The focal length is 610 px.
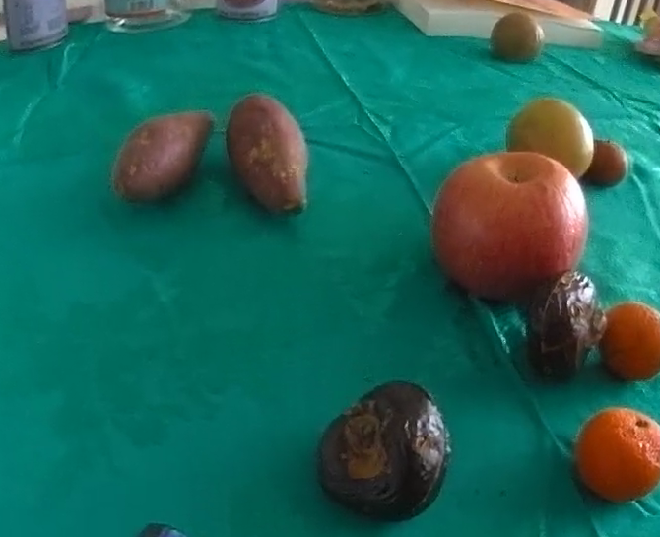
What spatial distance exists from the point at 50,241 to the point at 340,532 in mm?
204

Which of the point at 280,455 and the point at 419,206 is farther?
the point at 419,206

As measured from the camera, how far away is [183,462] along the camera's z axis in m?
0.191

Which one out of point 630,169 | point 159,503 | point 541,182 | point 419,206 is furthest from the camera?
point 630,169

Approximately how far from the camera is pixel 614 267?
11.17 inches

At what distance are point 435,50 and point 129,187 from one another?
34.8 cm

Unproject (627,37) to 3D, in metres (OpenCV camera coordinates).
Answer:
(0.363, -0.310, 0.676)

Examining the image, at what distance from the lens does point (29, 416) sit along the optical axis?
20.3cm

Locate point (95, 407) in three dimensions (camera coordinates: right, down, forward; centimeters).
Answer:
(-8.7, 4.7, 20.7)

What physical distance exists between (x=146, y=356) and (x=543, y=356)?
14.9 centimetres

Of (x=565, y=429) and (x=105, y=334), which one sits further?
(x=105, y=334)

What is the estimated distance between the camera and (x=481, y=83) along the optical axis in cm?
46.6

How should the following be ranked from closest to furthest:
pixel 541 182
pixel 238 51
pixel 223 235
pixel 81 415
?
1. pixel 81 415
2. pixel 541 182
3. pixel 223 235
4. pixel 238 51

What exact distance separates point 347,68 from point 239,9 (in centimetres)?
16.8

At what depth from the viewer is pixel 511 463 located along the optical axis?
19.3 cm

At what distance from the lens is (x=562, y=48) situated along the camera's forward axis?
0.581 meters

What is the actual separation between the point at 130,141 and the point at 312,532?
0.207m

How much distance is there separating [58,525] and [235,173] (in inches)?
8.33

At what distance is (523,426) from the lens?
206 mm

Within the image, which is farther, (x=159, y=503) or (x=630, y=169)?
(x=630, y=169)

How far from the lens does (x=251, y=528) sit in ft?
0.569

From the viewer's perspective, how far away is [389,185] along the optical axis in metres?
0.329

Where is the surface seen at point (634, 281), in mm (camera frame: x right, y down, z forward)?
(150, 3, 275)
